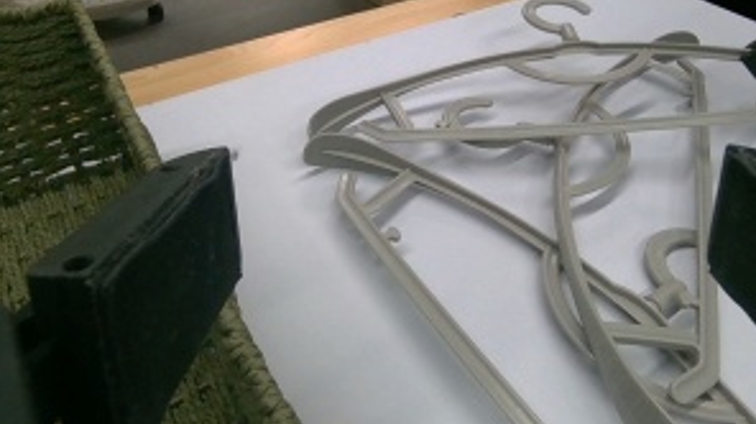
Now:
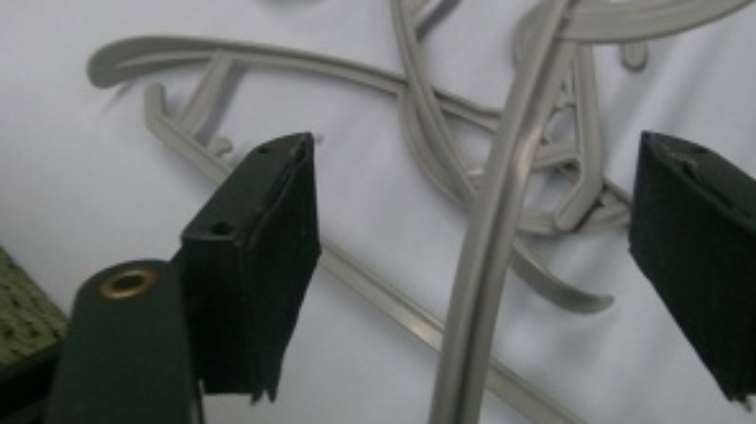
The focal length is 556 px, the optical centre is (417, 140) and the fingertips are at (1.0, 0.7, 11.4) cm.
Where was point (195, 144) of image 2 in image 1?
[372, 225]
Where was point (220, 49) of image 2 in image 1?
[408, 169]
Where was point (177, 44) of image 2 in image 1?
[376, 154]
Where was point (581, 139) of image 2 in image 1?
[701, 333]
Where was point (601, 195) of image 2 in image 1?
[712, 390]
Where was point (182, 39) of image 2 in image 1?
[381, 151]
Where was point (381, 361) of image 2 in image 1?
out of view
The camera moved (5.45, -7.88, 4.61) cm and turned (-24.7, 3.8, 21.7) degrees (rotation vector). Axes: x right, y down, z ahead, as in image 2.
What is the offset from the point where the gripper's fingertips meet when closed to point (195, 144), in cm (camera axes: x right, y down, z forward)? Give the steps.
Match in image 1: (372, 225)
Lens distortion: small
Corrected for the turn = (372, 225) rotated by (24.7, -3.8, -21.7) degrees = (323, 5)
Shift in y = 5 − 144 = -139 px
Pixels from centre = 5 − 140 = -135 px
Depth = (focal length × move down − pixels from centre × move ahead) ÷ shift = (556 × (-7.88) − (-135) × 4.61) ÷ (-139) = (-4381.28 − (-622.35)) ÷ (-139) = -3758.93 ÷ (-139) = 27.0 cm
Right of the camera = (x − centre x) × depth ÷ focal length = (195 − 417) × 27.0 ÷ 556 = -10.8 cm
Down from the camera = (y − centre y) × depth ÷ focal length = (144 − 140) × 27.0 ÷ 556 = 0.2 cm
Offset = (right, down, depth) − fingertips = (-10.8, 0.2, 27.0) − (1.0, 0.7, 11.4) = (-11.8, -0.5, 15.6) cm
Between the fingers? no
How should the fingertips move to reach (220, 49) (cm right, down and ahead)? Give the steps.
Match in image 1: (408, 169)
Lens distortion: small
Corrected for the turn = (408, 169) rotated by (24.7, -3.8, -21.7) degrees = (334, -67)
Shift in y = -67 − 49 = -116 px
Pixels from centre = -67 − 140 = -207 px
Depth = (focal length × move down − pixels from centre × move ahead) ÷ shift = (556 × (-7.88) − (-207) × 4.61) ÷ (-116) = (-4381.28 − (-954.27)) ÷ (-116) = -3427.01 ÷ (-116) = 29.5 cm
Right of the camera = (x − centre x) × depth ÷ focal length = (220 − 417) × 29.5 ÷ 556 = -10.5 cm
Down from the camera = (y − centre y) × depth ÷ focal length = (49 − 140) × 29.5 ÷ 556 = -4.8 cm
Offset = (right, down, depth) − fingertips = (-10.5, -4.8, 29.5) − (1.0, 0.7, 11.4) = (-11.5, -5.5, 18.1) cm
Between the fingers? no
